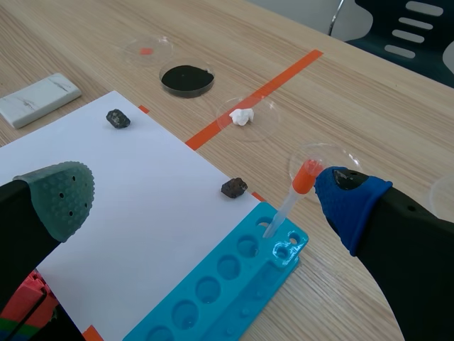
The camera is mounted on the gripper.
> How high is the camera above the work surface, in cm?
28.5 cm
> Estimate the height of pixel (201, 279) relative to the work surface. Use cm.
2.5 cm
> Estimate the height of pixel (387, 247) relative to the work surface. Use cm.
20.8 cm
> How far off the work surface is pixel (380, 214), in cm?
21.2 cm
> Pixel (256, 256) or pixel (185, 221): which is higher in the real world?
pixel (256, 256)
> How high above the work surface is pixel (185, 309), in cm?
2.2 cm
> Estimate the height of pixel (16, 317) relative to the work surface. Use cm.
2.2 cm
